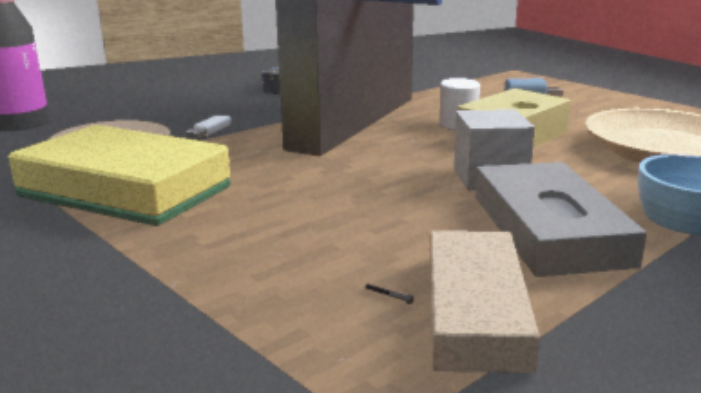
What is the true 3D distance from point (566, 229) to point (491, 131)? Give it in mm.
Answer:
116 mm
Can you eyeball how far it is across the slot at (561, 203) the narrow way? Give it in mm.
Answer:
20 mm
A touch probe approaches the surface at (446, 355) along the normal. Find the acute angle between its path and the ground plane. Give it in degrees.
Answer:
0°
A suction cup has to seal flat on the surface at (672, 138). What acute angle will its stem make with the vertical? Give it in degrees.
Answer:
1°
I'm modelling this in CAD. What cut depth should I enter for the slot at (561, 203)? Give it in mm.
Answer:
5 mm
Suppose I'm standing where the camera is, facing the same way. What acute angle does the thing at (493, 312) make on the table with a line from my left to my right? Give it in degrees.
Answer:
85°
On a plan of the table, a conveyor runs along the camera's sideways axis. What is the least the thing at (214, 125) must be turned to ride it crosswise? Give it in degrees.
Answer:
24°
